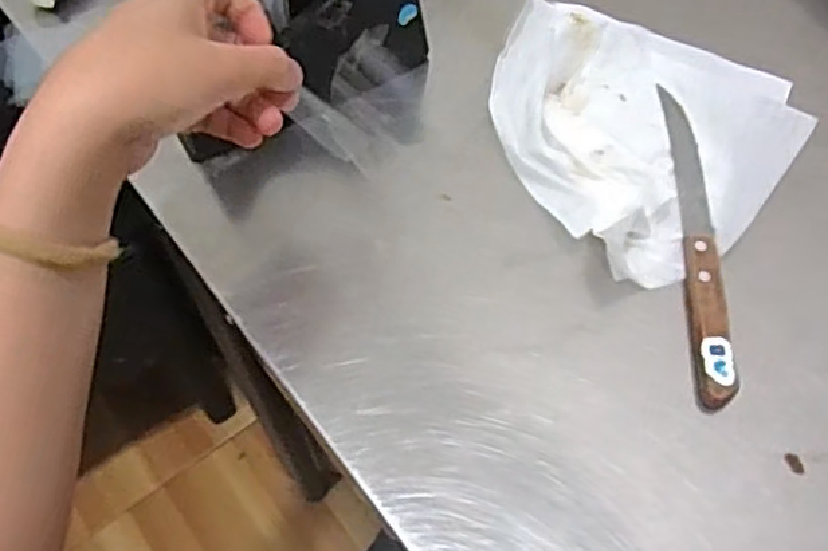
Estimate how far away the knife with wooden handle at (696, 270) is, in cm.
43.2
